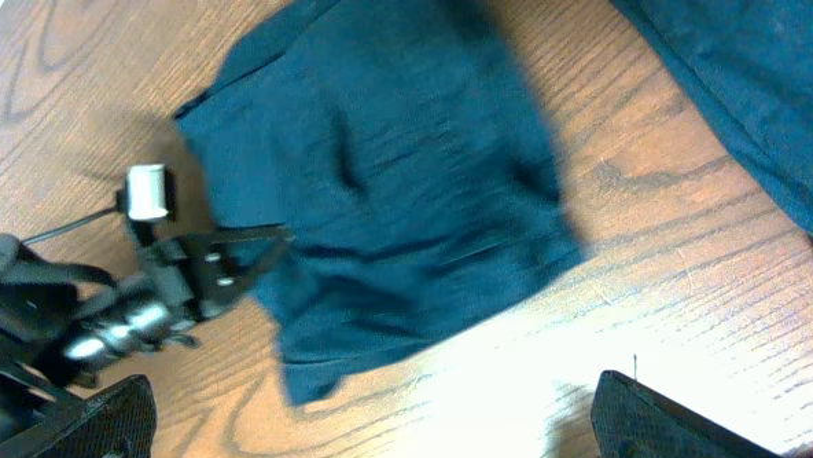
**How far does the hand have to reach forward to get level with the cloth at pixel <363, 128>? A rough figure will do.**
Around 27 cm to go.

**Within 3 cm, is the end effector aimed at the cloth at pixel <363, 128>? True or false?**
true

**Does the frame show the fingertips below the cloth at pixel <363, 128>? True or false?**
True.

